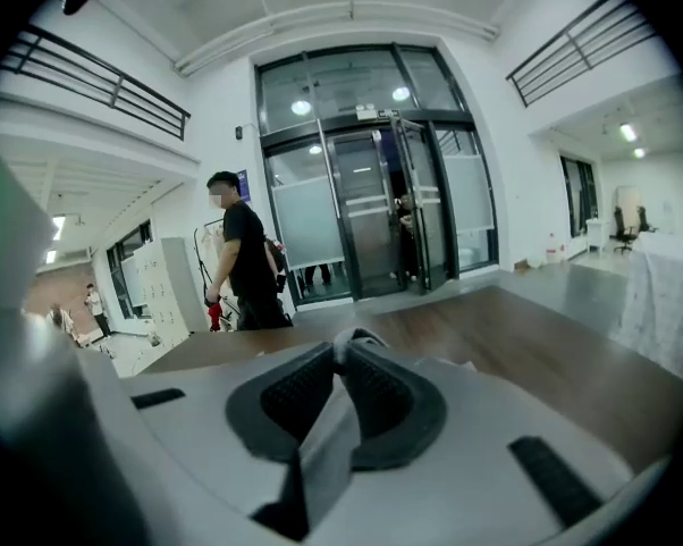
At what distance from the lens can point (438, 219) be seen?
2.26m

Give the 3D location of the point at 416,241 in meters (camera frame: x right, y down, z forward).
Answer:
(1.017, -0.419, 2.170)

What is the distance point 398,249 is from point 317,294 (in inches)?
55.48

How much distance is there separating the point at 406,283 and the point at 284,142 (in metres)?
2.77

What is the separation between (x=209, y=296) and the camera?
0.90m

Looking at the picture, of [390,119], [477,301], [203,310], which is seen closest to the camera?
[477,301]

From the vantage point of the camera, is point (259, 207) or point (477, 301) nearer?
point (477, 301)

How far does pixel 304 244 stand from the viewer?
2.43 metres

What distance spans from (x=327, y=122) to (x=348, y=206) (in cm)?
127.2

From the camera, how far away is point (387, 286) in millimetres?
2526

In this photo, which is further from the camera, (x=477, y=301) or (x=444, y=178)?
(x=444, y=178)

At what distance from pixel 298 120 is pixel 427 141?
6.425ft

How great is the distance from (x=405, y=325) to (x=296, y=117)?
119.36 inches

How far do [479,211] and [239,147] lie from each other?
12.208 feet

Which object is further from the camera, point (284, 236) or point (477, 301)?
point (284, 236)

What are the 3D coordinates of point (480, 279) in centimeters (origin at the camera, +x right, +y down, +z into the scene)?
(209.7, 13.3, 218.6)

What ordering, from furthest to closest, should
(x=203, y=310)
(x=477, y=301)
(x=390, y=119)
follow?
(x=203, y=310) > (x=390, y=119) > (x=477, y=301)

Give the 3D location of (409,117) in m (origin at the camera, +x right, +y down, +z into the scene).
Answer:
(0.990, -2.226, 1.819)

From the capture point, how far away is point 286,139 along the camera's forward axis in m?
1.96

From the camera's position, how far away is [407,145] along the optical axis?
1.95 meters

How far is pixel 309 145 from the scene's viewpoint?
2.08 metres

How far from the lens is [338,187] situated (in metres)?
2.18

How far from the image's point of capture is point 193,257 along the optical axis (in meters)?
2.15
